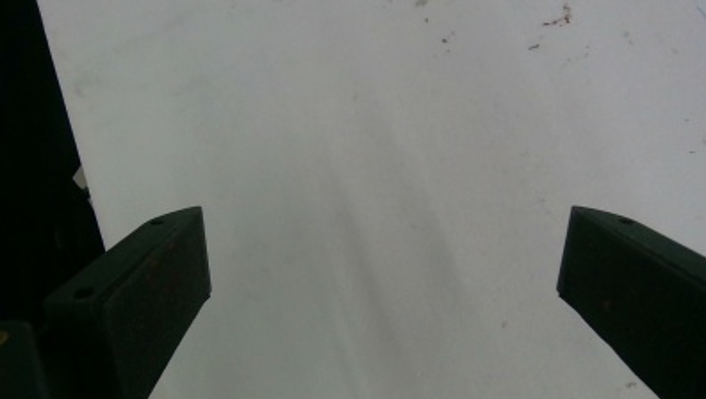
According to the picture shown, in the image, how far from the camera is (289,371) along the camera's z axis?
0.173 m

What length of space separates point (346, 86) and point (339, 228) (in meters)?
0.068

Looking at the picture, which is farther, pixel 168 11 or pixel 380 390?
pixel 168 11

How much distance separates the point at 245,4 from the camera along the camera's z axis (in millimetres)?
191

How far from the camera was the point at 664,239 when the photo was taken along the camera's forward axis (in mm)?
76

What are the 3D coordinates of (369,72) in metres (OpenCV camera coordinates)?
(0.008, -0.061, 0.184)

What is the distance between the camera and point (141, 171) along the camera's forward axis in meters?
0.186

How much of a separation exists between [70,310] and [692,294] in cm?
9.8

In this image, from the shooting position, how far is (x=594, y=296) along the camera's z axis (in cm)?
8.6

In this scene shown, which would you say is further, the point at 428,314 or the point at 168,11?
the point at 168,11

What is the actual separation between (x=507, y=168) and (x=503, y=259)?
0.041 meters

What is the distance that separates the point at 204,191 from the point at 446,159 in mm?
115

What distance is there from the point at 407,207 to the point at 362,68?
6.9 centimetres

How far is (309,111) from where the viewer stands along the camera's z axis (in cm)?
18.4

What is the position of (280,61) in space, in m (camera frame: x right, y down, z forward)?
(-0.035, -0.067, 0.187)

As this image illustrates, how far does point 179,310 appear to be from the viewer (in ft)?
0.270

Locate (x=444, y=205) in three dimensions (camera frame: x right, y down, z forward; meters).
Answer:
(0.042, 0.003, 0.176)

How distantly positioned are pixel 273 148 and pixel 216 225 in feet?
0.147

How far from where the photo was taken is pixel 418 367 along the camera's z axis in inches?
6.70

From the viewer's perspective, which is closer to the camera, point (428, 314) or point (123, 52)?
point (428, 314)

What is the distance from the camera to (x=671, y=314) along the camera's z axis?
67 millimetres
